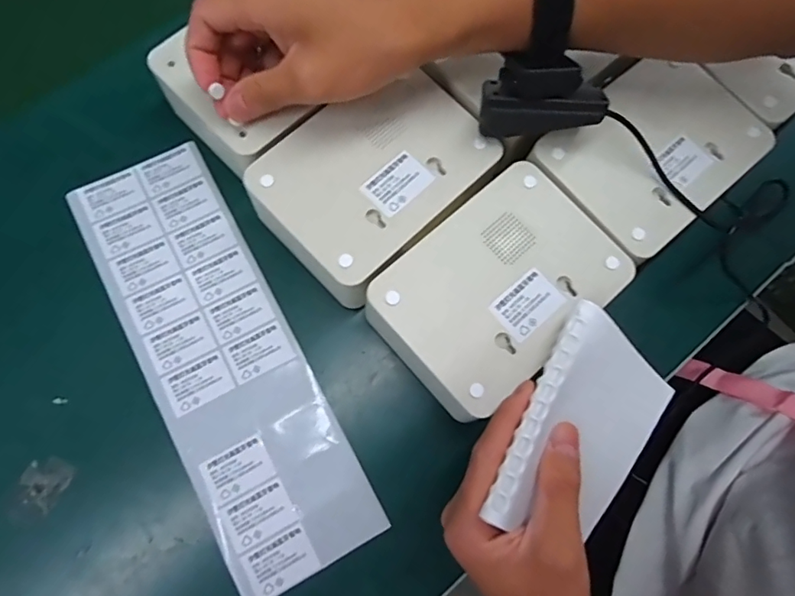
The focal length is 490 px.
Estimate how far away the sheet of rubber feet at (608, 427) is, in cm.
27.5
